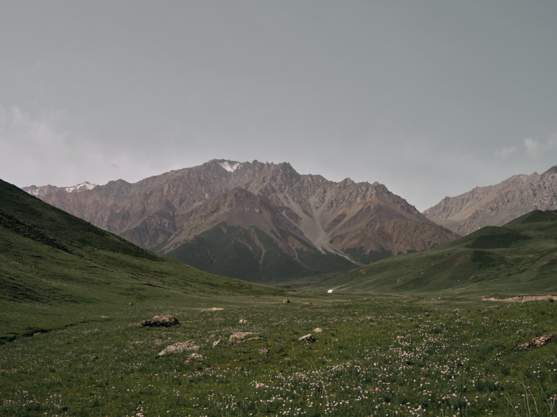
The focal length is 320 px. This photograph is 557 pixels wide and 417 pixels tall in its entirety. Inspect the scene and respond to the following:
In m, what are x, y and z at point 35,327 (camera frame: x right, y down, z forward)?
(-28.19, 13.82, 37.59)

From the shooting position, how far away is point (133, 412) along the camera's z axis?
14.8 meters

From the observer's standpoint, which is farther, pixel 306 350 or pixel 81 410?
pixel 306 350

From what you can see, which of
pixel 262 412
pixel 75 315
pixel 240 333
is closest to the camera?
pixel 262 412

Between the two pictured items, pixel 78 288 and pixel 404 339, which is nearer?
pixel 404 339

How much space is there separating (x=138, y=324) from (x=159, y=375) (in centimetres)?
2147

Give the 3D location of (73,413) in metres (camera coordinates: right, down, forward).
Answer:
(-9.51, 9.50, 15.02)

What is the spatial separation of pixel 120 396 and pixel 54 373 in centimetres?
736

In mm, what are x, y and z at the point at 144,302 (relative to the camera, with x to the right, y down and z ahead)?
(-30340, 21194, 73438)

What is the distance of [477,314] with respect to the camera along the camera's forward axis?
1076 inches

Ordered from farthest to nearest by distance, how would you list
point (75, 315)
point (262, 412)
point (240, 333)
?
point (75, 315)
point (240, 333)
point (262, 412)

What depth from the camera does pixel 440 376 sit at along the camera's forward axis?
15484 mm

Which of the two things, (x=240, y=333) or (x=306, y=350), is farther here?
(x=240, y=333)

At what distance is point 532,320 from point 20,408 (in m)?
30.1

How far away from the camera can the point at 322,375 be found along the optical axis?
17.5 m

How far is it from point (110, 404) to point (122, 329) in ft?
76.5

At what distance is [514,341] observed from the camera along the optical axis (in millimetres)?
18641

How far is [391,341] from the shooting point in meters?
23.2

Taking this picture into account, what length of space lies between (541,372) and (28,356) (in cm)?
3331

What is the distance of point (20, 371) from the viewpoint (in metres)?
21.4

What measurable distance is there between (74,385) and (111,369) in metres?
3.17

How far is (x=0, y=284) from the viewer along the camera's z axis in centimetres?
5322

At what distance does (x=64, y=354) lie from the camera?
2617 cm
